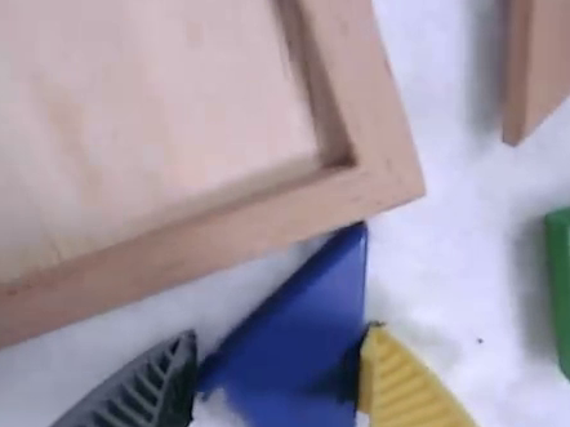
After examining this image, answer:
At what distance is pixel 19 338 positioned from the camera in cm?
11.2

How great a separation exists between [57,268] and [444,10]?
8.6 centimetres

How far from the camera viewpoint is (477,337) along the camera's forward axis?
0.403ft

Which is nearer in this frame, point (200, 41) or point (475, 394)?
point (200, 41)

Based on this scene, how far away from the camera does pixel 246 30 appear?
0.104 metres

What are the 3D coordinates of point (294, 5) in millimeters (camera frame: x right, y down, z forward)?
(2, -35, 102)

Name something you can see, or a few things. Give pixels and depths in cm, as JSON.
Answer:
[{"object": "dark blue triangle", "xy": [310, 383], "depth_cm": 12.1}, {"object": "wooden tray", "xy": [356, 185], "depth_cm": 10.7}]

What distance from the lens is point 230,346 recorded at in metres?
0.119

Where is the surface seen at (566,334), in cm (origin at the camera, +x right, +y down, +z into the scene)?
(5.4, 2.4, 11.6)

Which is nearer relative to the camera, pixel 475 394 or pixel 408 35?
pixel 408 35

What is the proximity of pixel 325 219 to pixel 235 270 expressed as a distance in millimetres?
22

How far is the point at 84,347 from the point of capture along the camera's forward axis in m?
0.122

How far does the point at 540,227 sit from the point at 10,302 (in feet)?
0.340

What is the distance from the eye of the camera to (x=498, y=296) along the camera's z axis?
12.0cm

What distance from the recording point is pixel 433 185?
113 millimetres

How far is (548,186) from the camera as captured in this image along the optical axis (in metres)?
0.114

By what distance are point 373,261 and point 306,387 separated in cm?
3.0
